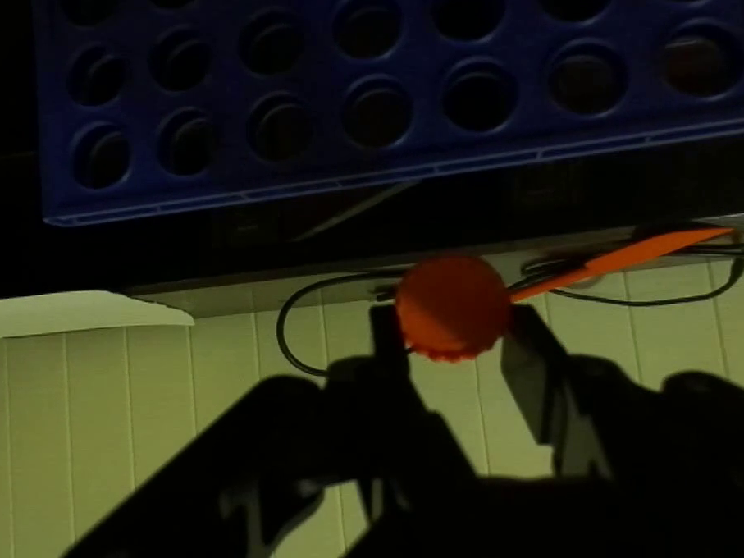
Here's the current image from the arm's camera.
The orange disc — how wide is it in reality, in millimeters? Digits only.
29
Tell me the distance between the camera and the orange disc. Answer in millimeters. Digits only.
156
